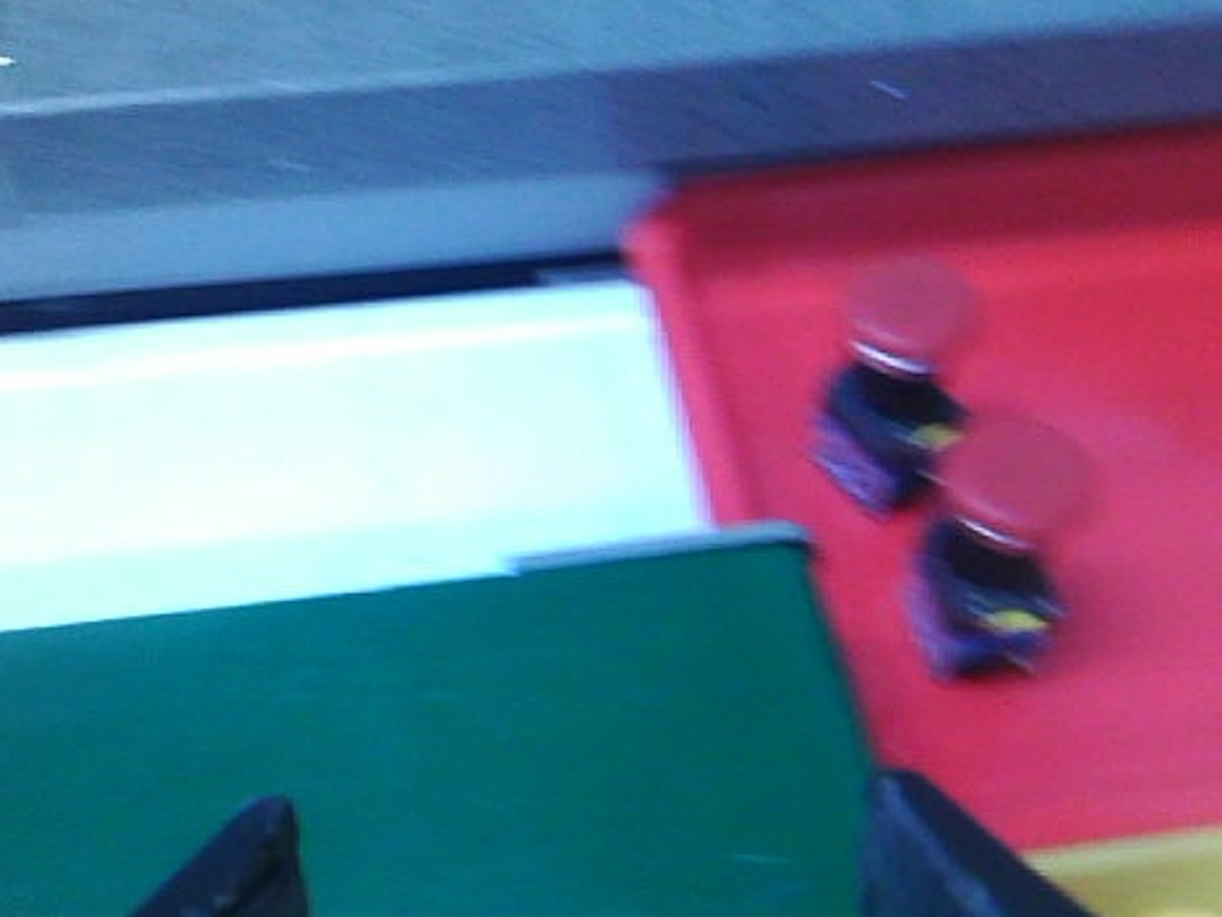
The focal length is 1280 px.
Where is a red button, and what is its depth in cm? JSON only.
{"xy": [1022, 482], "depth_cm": 32.6}
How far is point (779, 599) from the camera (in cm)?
31.5
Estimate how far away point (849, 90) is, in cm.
41.6
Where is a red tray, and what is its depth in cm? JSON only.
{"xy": [1194, 288], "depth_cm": 47.1}
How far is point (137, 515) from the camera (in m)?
0.419
